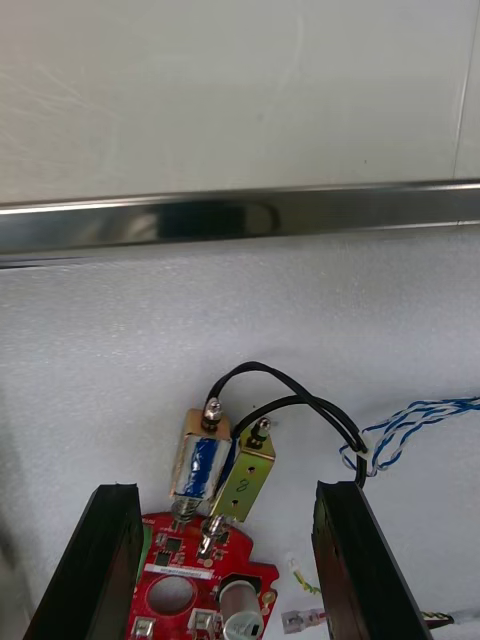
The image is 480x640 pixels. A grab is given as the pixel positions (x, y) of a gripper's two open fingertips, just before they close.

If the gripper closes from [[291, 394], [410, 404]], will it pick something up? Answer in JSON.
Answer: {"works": false, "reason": "misses"}

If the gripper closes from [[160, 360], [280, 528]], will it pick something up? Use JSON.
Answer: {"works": true}

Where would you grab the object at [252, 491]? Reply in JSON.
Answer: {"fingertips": [[145, 450], [287, 473]]}

